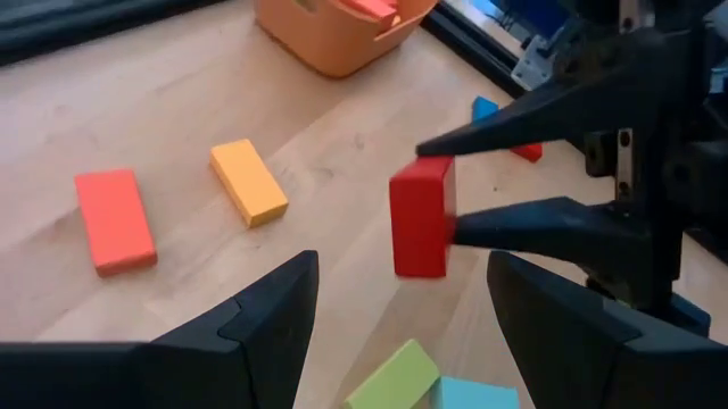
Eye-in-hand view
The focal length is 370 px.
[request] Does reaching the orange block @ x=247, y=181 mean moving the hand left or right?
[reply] left
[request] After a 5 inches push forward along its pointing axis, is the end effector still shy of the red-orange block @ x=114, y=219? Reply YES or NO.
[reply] NO.
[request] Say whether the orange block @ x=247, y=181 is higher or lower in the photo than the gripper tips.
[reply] Higher.
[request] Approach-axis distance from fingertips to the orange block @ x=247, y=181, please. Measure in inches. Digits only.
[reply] 5.8
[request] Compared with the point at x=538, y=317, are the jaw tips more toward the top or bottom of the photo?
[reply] Top.
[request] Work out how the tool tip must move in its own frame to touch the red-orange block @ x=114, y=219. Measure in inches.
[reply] left by 6.0 / down by 0.8 / forward by 3.7
